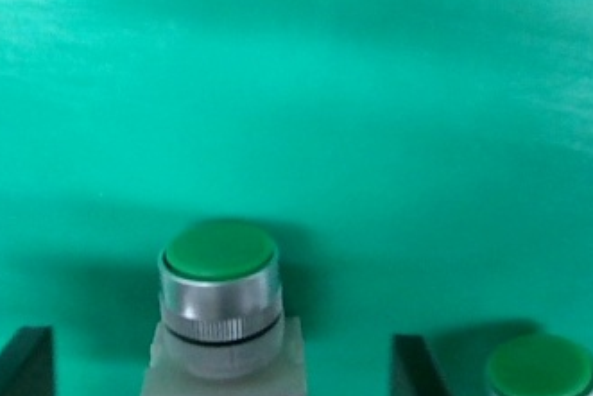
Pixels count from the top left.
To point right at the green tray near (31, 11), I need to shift 1.6 in to the left and 3.4 in up.
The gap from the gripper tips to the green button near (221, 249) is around 1.3 in.
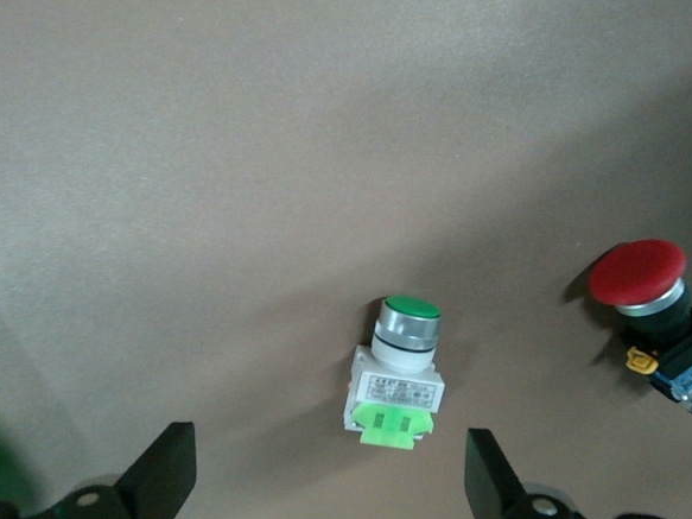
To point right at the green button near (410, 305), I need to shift 1.2 in to the right and 1.9 in up.
